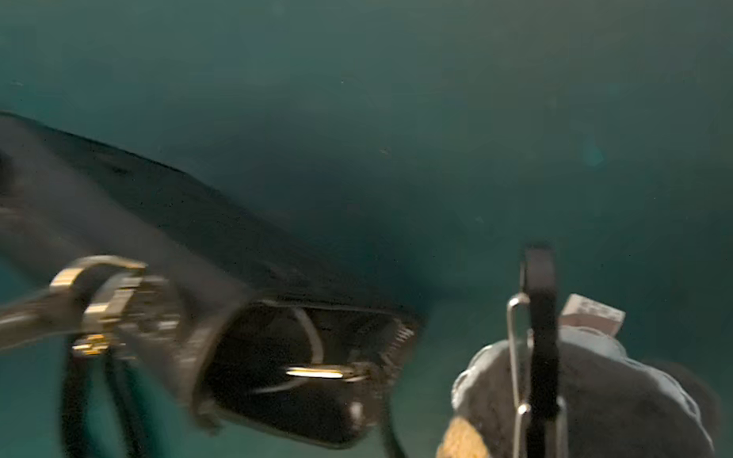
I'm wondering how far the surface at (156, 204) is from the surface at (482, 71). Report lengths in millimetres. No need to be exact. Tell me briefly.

Somewhere around 212 mm.

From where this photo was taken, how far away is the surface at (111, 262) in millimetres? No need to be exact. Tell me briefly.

It's roughly 234 mm from the lens.

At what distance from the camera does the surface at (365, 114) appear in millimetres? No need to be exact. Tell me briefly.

Approximately 389 mm.

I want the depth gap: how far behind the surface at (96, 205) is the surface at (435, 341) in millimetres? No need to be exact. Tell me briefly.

Approximately 54 mm.

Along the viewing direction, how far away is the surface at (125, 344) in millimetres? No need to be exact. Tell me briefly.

Estimated at 231 mm.

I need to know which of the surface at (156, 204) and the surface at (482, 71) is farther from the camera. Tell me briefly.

It would be the surface at (482, 71).

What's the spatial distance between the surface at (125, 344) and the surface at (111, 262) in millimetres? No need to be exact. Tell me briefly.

Somewhere around 29 mm.

